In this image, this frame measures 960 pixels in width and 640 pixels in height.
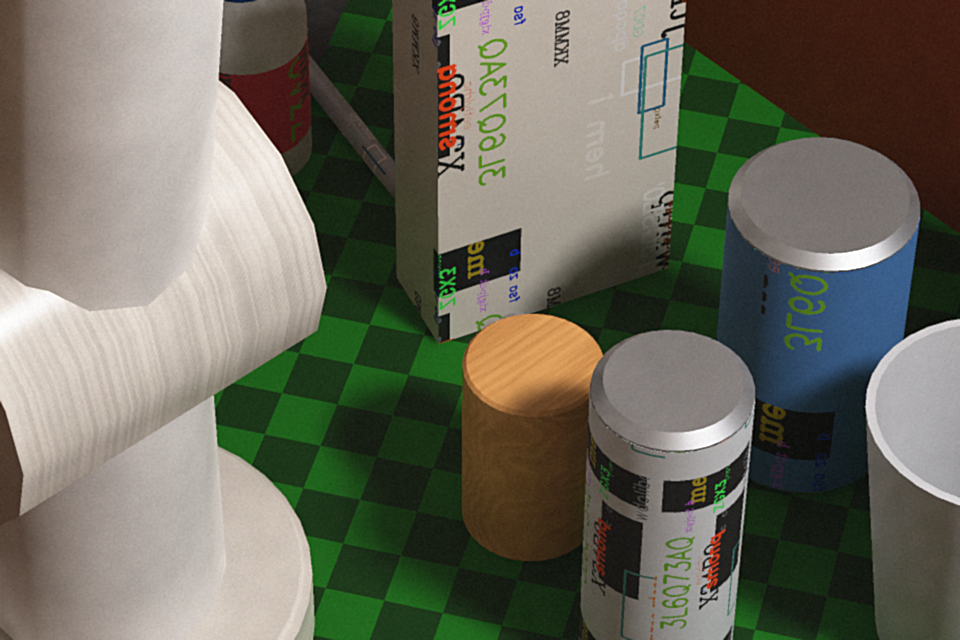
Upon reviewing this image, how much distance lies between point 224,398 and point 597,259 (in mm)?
152

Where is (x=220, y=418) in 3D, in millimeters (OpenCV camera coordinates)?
(-96, 36, 1245)

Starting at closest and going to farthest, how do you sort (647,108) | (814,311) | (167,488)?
(167,488) < (814,311) < (647,108)

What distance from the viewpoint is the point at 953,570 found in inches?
43.35

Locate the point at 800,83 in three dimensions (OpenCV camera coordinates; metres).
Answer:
(0.128, -0.095, 1.347)

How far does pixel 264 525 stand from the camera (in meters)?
1.163

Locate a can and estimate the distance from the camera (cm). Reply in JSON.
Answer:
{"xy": [815, 301], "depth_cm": 114.5}

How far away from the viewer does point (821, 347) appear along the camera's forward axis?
1161 millimetres

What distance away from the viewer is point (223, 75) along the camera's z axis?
129.0 cm

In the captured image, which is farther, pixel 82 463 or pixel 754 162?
pixel 754 162

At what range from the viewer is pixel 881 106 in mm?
1314

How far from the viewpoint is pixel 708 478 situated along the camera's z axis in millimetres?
1073

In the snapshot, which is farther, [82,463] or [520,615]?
[520,615]

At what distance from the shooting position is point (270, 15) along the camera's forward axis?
4.201ft

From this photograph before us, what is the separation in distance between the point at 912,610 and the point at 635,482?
121 mm

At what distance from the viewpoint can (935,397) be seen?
3.755ft
